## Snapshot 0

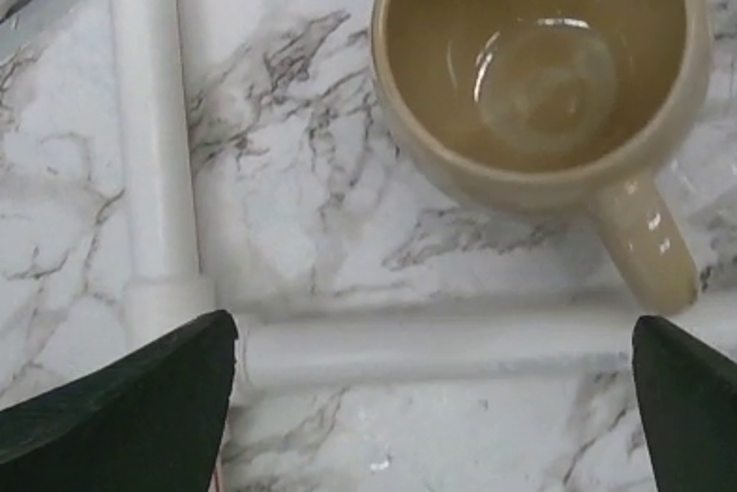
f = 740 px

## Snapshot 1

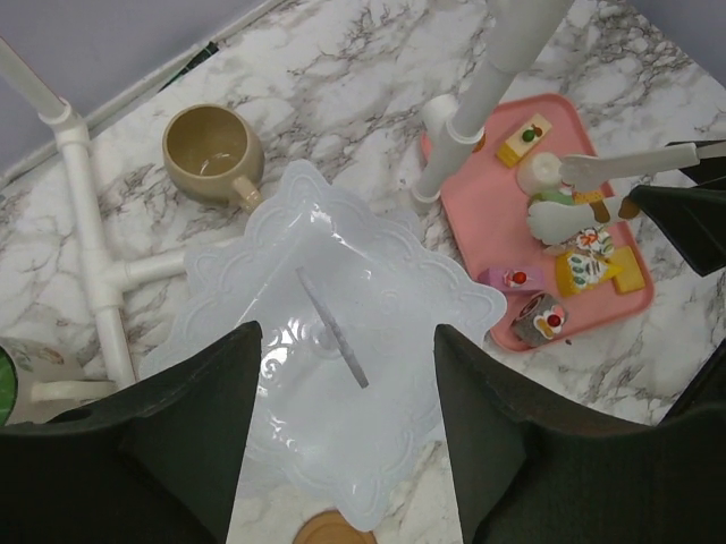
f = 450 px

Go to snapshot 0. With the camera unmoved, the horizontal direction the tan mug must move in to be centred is left.
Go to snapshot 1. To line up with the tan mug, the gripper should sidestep left.
